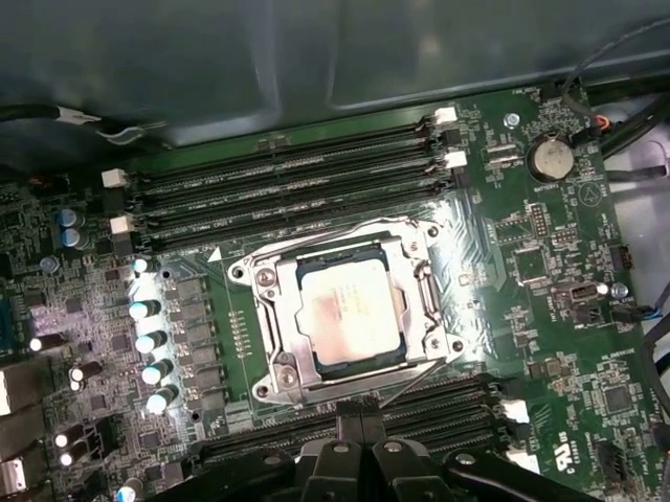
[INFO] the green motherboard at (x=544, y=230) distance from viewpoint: 20.5 cm
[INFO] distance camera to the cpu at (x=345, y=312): 18.7 cm
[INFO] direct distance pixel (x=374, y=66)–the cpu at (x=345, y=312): 10.3 cm
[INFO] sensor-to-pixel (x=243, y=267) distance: 19.1 cm
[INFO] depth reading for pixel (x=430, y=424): 19.2 cm
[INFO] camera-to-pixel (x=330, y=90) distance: 17.3 cm
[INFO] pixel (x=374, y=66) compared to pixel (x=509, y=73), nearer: Pixel (x=374, y=66)
